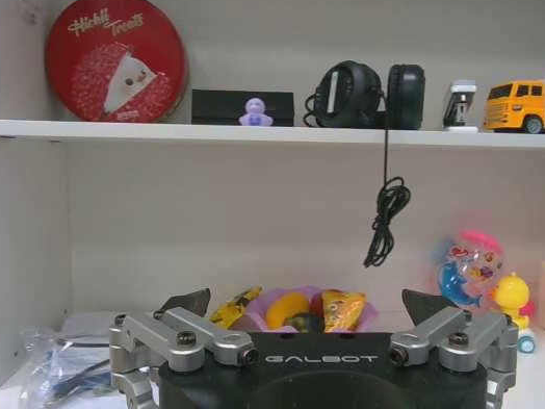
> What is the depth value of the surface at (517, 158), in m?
0.791 meters
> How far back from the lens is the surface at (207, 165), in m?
0.750 meters
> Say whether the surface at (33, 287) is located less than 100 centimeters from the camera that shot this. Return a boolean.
true
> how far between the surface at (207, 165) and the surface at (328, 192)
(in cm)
23.0 centimeters
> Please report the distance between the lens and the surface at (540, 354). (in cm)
63.1 centimeters
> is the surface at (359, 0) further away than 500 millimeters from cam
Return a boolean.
true
